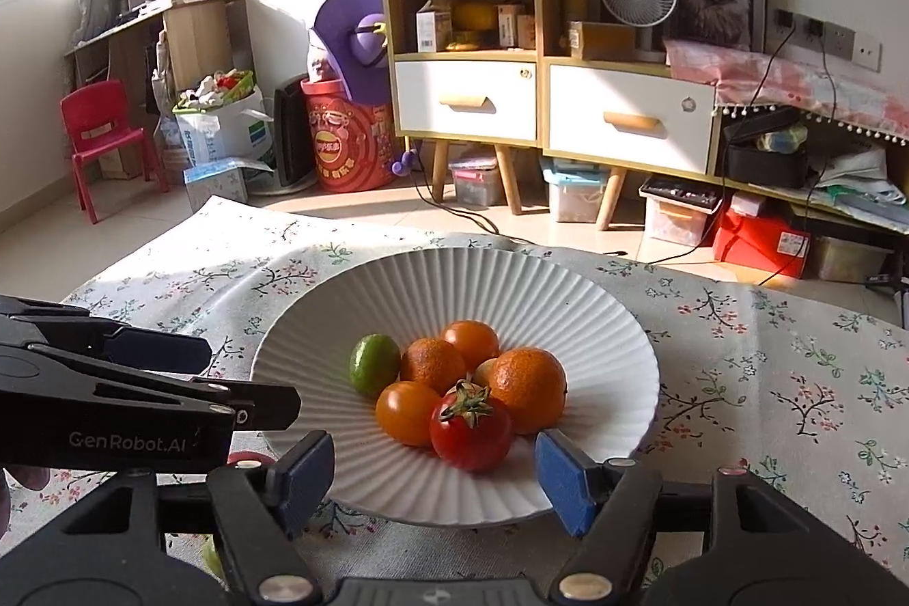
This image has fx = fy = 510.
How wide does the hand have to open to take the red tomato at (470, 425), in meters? 0.036 m
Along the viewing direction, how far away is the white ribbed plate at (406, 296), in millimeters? 320 mm
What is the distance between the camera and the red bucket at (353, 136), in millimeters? 1337 mm
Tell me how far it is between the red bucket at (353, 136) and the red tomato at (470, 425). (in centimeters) 129.0 cm
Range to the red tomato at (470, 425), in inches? 7.8 in
